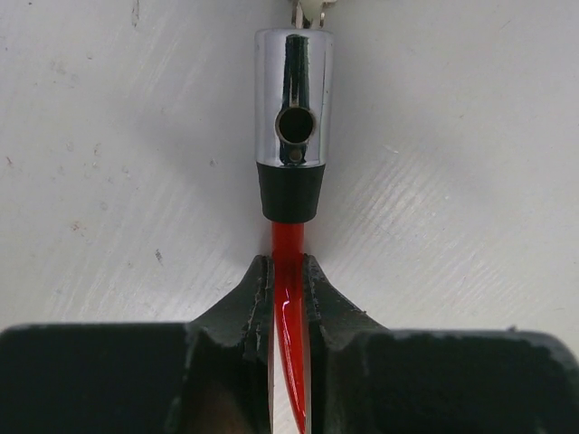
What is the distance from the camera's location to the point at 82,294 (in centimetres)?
15.7

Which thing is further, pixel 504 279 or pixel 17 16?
pixel 504 279

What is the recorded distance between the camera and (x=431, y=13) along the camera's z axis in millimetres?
116

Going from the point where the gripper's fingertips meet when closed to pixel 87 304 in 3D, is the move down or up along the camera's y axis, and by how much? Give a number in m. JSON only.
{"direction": "down", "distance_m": 0.020}

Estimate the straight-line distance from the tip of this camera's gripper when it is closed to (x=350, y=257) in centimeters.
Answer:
2.6

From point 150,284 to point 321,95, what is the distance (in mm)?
108

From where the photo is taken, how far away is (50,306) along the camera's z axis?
0.159 m

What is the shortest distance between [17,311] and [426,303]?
18.6 cm

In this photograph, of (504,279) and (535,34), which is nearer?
(535,34)

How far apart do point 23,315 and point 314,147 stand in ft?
0.505

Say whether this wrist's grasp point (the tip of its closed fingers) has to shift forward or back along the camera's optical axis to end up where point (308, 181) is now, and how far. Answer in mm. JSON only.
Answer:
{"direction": "back", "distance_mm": 34}

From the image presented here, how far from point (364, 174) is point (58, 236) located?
12.7 cm

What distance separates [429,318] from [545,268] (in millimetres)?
54

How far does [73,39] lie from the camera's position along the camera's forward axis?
11.8 cm

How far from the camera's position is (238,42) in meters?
0.119

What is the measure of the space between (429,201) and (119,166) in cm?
12.1

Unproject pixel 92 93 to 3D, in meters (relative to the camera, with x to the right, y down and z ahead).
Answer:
(-0.070, -0.045, 0.124)

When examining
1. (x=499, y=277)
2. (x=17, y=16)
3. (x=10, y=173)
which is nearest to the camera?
(x=17, y=16)

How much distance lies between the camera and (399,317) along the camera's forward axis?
0.536 feet

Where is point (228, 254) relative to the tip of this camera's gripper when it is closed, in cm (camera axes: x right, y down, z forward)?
(-2.6, -0.4, 0.0)

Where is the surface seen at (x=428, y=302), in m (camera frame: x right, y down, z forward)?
(0.063, 0.037, 0.160)

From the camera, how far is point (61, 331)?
0.111 ft

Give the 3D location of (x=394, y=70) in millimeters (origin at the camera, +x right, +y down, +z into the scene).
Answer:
(37, -52, 123)

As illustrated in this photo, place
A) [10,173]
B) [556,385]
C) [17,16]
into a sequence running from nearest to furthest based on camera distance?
[556,385] → [17,16] → [10,173]

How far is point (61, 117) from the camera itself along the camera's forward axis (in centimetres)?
12.7

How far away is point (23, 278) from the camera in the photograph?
153 millimetres

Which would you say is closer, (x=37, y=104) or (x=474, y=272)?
(x=37, y=104)
